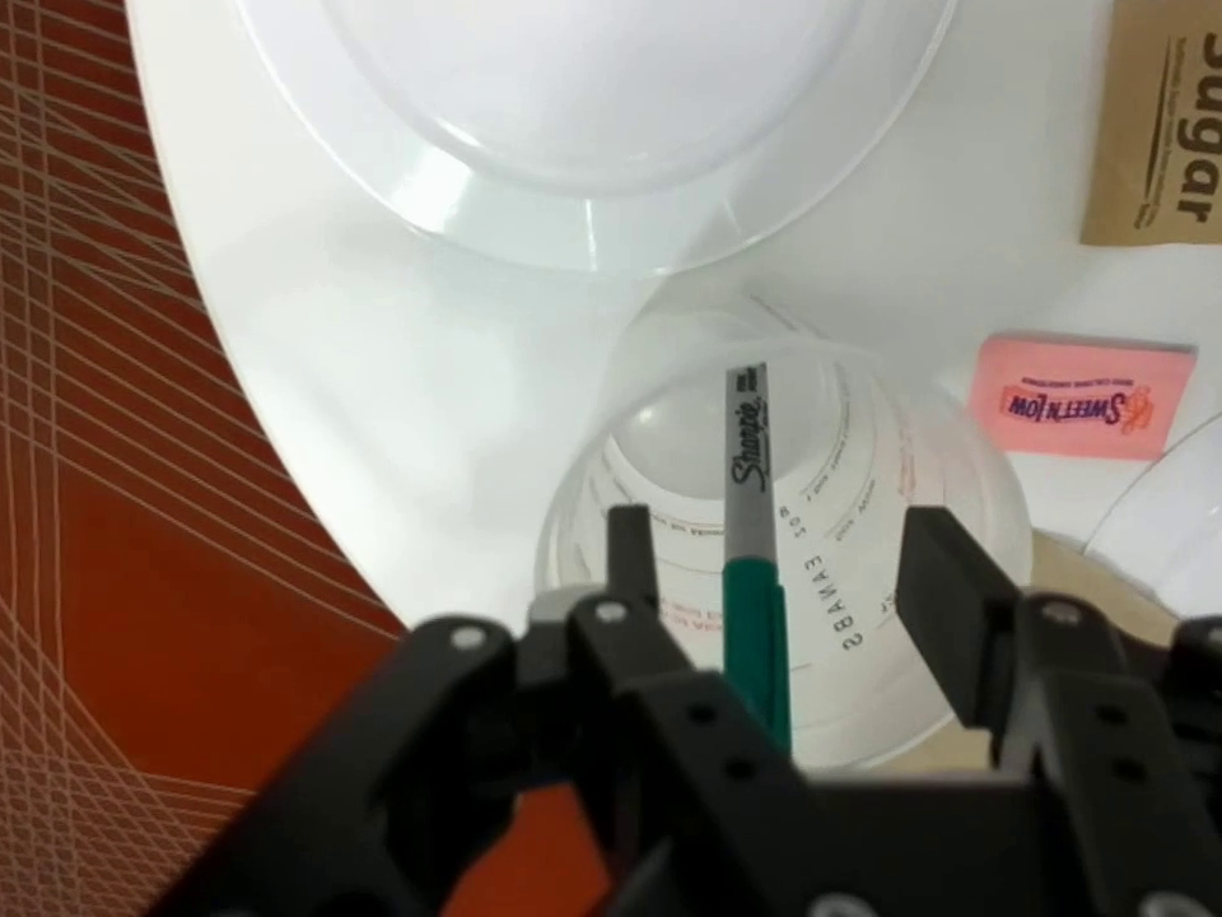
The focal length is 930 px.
- Length of the pink packet at (1069,399) (longest side)? Report lengths in centimetres.
= 6.2
